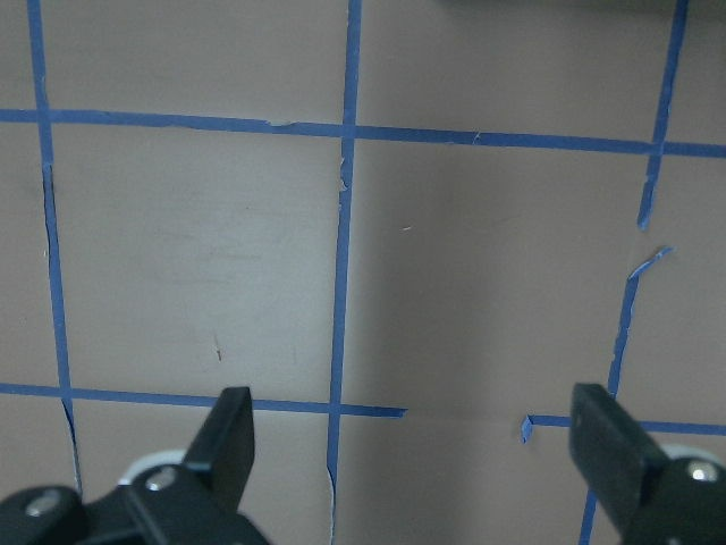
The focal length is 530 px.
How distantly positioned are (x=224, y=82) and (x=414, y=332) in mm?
250

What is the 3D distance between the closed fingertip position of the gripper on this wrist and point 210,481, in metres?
0.07

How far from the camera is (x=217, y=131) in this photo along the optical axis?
414 millimetres

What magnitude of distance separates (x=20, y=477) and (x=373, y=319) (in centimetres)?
36.5

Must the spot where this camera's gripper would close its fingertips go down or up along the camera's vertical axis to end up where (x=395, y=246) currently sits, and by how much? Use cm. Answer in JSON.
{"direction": "up", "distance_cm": 5.8}

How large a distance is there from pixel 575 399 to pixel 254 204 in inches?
13.13

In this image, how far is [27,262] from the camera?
17.38 inches

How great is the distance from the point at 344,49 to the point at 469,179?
0.14 meters

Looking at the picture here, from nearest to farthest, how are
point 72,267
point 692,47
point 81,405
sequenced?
point 692,47 < point 72,267 < point 81,405

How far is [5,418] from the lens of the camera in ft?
1.57

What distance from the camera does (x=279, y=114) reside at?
0.41 m

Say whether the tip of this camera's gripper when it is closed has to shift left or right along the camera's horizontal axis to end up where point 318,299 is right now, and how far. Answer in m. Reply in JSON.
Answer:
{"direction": "left", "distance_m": 0.057}

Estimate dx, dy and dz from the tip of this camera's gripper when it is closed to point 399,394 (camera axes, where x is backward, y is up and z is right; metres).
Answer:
(-0.306, -0.070, 0.013)

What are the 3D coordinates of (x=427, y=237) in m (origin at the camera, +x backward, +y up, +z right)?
(-0.432, 0.027, 0.045)

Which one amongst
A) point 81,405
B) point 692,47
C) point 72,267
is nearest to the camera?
point 692,47

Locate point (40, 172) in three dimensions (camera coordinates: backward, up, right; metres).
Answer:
(-0.424, 0.079, -0.266)

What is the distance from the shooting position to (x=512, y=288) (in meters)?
0.44

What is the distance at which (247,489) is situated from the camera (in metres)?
0.49

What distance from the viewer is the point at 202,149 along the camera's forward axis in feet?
1.37

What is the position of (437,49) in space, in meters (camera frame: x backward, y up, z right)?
(-0.397, 0.166, 0.049)

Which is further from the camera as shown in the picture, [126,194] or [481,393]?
[481,393]

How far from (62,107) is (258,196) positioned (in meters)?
0.17

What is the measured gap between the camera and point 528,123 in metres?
0.41

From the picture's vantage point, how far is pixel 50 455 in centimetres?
48.6

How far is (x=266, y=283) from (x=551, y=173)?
24.7cm

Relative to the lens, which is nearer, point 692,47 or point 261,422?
point 692,47

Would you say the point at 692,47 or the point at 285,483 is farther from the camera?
the point at 285,483
